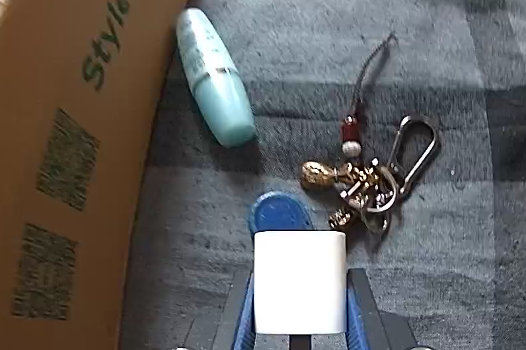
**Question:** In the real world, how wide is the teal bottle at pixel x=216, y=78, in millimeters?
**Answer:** 26 mm

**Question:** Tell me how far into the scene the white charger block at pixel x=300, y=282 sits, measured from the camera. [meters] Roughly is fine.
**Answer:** 0.11 m

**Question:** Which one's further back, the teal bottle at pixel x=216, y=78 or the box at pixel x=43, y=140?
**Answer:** The teal bottle

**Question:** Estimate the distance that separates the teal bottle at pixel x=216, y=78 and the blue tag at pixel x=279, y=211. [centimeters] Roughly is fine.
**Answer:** 7 cm

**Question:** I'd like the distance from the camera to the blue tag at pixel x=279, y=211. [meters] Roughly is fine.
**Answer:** 0.18 m

